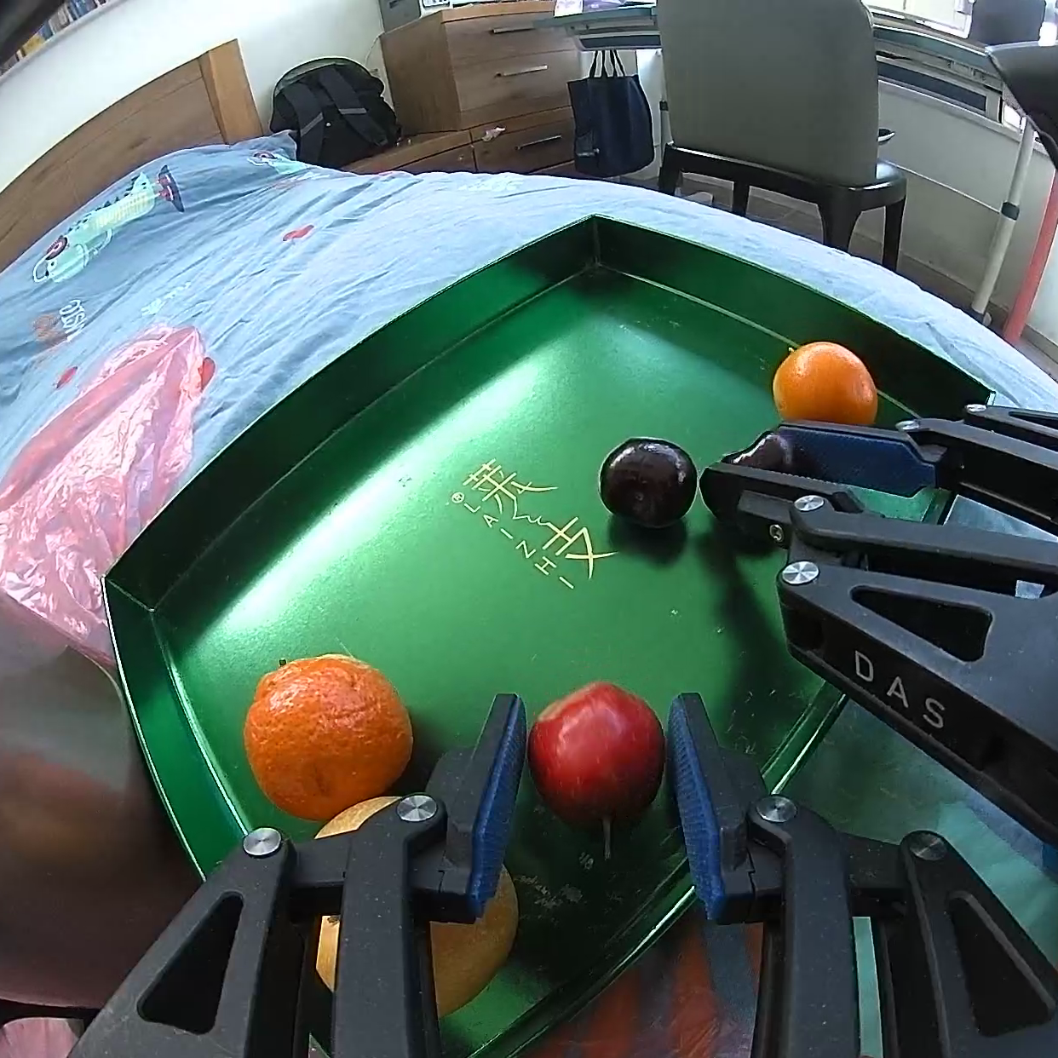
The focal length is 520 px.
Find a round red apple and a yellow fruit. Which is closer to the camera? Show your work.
Round red apple: pixel (596, 747), depth ~ 10.5 cm
Yellow fruit: pixel (468, 951), depth ~ 8.0 cm
Comparison: 8.0 < 10.5
Closer to the camera: yellow fruit
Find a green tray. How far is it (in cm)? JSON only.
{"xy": [411, 517], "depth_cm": 18.0}
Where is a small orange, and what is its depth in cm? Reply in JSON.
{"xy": [326, 724], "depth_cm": 10.5}
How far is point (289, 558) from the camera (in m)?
0.177
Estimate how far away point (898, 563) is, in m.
0.088
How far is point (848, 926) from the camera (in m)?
0.051
